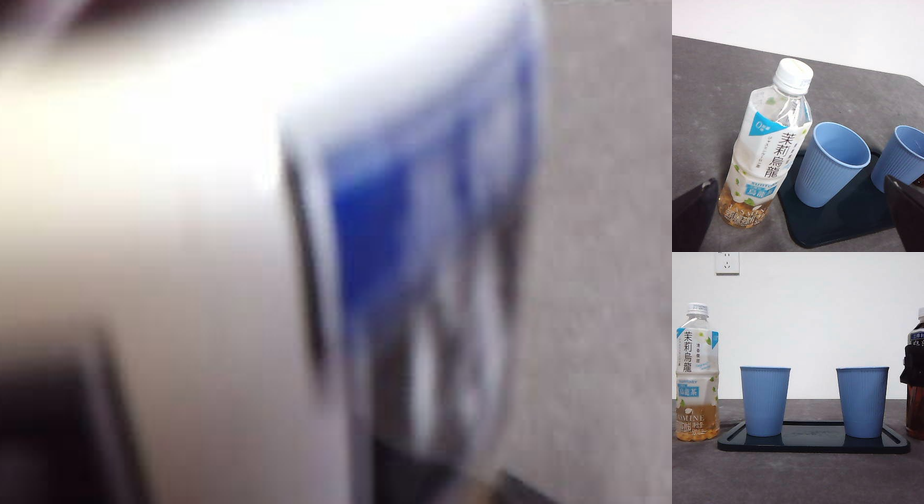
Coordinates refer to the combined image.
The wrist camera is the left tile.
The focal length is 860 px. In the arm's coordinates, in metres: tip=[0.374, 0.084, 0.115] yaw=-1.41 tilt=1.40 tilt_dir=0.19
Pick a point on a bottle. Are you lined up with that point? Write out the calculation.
Bottle: pixel (89, 319)
Going straight down, the gripper lands at: (222, 501)
Error right in the image ~ 0.002 m
Error up in the image ~ -0.054 m (as if seen from straight overhead; perspective puts the point's pixel above the landing spot)
Image right, in the arm's axes = (cos(yaw), sin(yaw)) = (cos(-1.41), sin(-1.41)) = (0.160, -0.987)
Image up, in the arm's axes = (-sin(yaw), cos(yaw)) = (0.987, 0.160)
Move = error right * image right + error up * image up = 0.002 * (0.160, -0.987) + (-0.054) * (0.987, 0.160) = (-0.053, -0.011) m
New position = tip + move = (0.374, 0.084) + (-0.053, -0.011) = (0.321, 0.073) m
Length of the move = sqrt((-0.053)**2 + (-0.011)**2) = 0.054 m
Lined up (within 0.02 m)? 0.054 >= 0.02, so no
